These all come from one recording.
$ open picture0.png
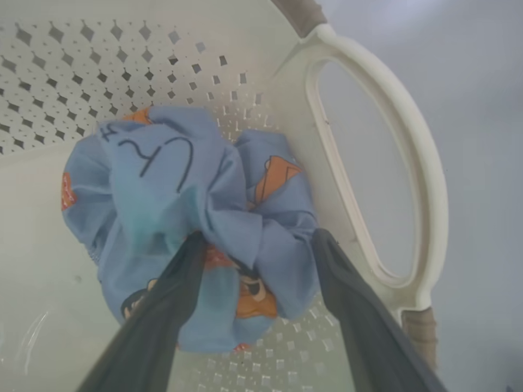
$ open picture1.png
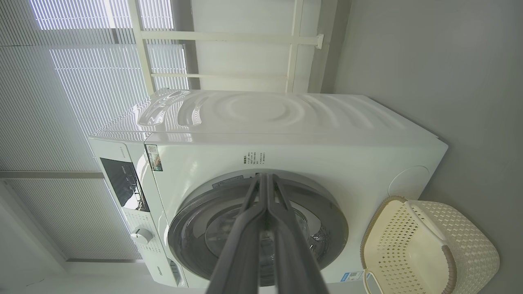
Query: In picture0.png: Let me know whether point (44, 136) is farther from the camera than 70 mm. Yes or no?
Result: yes
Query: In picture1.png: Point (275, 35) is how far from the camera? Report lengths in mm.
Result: About 999 mm from the camera.
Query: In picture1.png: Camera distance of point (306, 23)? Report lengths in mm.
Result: It's 1044 mm away.
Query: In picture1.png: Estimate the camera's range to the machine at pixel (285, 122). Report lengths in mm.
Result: Its depth is about 489 mm.
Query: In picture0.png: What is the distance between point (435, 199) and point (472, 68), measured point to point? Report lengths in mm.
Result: Around 416 mm, point to point.
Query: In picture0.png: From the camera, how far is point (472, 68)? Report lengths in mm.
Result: Around 368 mm.
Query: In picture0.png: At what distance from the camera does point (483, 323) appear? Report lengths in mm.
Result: 281 mm.
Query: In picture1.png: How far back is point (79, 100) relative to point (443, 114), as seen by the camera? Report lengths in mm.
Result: Just about 790 mm.
